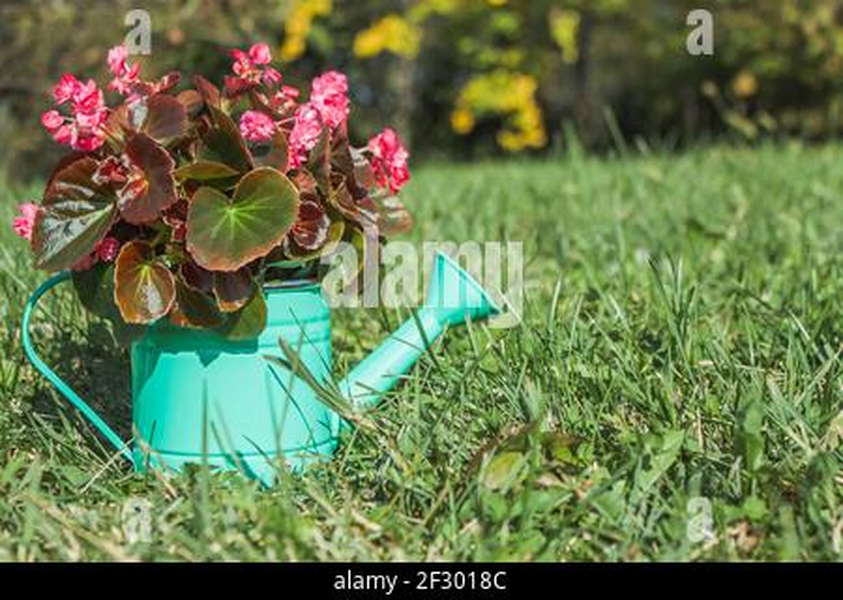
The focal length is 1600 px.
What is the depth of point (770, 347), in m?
1.119
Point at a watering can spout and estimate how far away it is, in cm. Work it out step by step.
Position in the image: (418, 332)
Edges: (349, 400), (473, 278)
Size in pixels = √((473 - 349)² + (400 - 278)²) = 174 px
Physical size ≈ 11.5 cm
Depth = focal length · physical size / size in pixels = 1600 · 11.5 / 174 = 105.7 cm
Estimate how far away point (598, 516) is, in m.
0.903
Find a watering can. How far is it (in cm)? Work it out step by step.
Position in the image: (259, 389)
Edges: (83, 415), (495, 310)
Size in pixels = √((495 - 83)² + (415 - 310)²) = 425 px
Physical size ≈ 25.6 cm
Depth = focal length · physical size / size in pixels = 1600 · 25.6 / 425 = 96.4 cm
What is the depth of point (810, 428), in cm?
94.9
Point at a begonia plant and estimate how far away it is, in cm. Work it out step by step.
Position in the image: (205, 190)
Edges: (17, 216), (407, 167)
Size in pixels = √((407 - 17)² + (216 - 167)²) = 393 px
Physical size ≈ 23.0 cm
Depth = focal length · physical size / size in pixels = 1600 · 23.0 / 393 = 93.6 cm
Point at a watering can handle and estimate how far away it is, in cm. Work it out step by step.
Position in the image: (53, 374)
Edges: (30, 297), (130, 460)
Size in pixels = √((130 - 30)² + (460 - 297)²) = 191 px
Physical size ≈ 11.7 cm
Depth = focal length · physical size / size in pixels = 1600 · 11.7 / 191 = 98.0 cm
